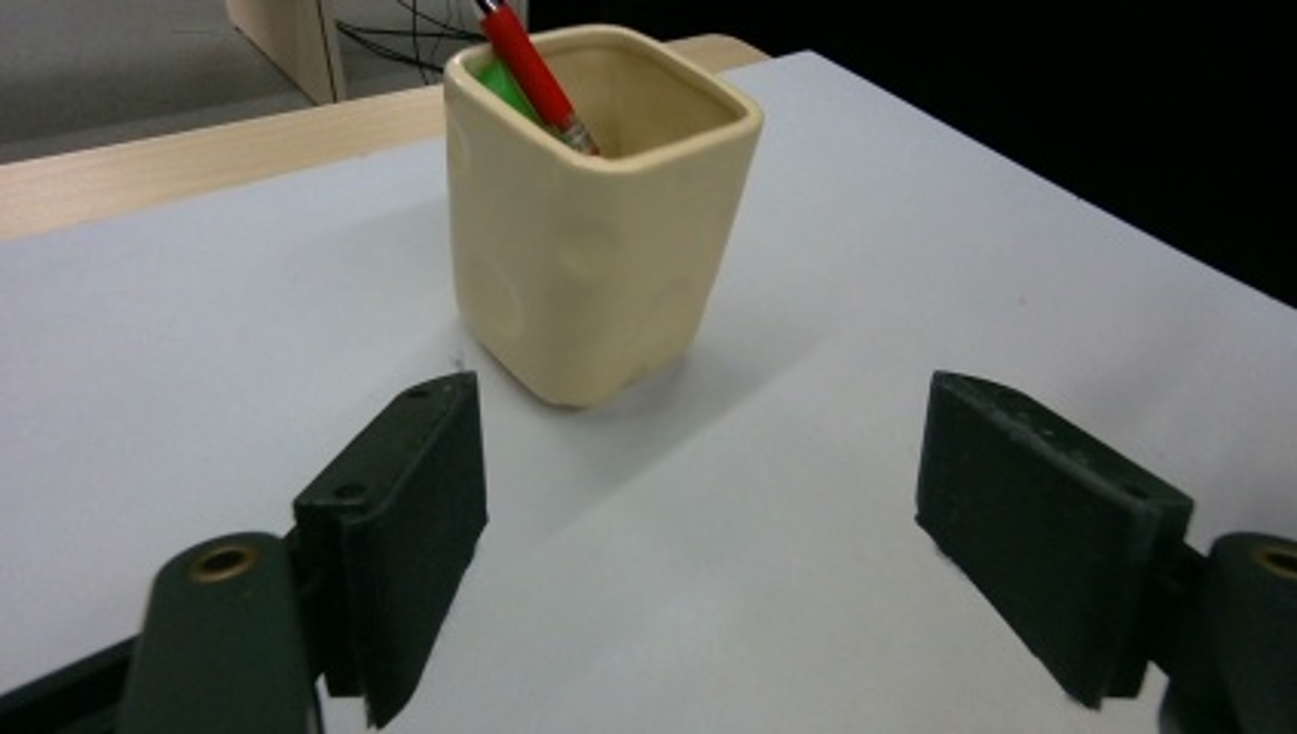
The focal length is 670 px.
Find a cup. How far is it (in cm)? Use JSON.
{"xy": [588, 233], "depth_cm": 19.1}
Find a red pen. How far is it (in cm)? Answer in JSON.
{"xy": [536, 74], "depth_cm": 22.0}
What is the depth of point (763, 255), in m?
0.360
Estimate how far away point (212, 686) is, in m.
0.048
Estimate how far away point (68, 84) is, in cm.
151.8
